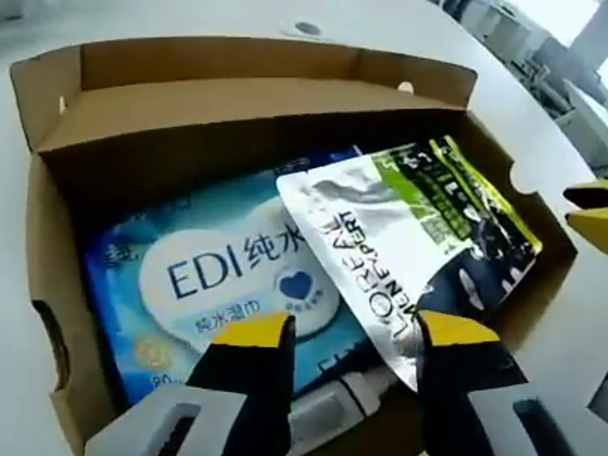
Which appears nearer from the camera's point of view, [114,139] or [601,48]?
[114,139]

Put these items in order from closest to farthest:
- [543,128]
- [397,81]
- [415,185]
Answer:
[415,185] < [397,81] < [543,128]

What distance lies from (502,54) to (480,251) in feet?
16.269

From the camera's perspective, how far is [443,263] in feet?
0.504

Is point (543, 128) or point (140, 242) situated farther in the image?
point (543, 128)

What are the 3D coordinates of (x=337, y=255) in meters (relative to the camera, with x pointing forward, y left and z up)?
(0.142, -0.015, -0.013)

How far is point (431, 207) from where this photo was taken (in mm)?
171

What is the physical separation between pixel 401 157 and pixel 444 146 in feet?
0.159

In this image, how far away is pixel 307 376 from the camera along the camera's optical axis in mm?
141

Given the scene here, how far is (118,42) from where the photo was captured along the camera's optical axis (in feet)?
0.626

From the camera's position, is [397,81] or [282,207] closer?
[282,207]

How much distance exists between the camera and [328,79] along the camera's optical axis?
0.310 meters

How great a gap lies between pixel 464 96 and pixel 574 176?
471mm

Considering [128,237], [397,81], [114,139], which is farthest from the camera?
[397,81]

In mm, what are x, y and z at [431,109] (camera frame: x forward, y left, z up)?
(201, -90, 84)

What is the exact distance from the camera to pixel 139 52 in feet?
0.676

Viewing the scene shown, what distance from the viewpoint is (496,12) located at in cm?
312.2

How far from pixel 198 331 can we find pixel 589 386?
0.380 m

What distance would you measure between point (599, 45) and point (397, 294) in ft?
17.204

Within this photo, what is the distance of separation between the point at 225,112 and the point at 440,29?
2.642ft

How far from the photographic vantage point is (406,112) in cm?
19.1

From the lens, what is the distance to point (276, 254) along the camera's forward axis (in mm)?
159

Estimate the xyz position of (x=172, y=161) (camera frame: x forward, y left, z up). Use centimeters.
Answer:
(14.0, 6.4, 2.9)
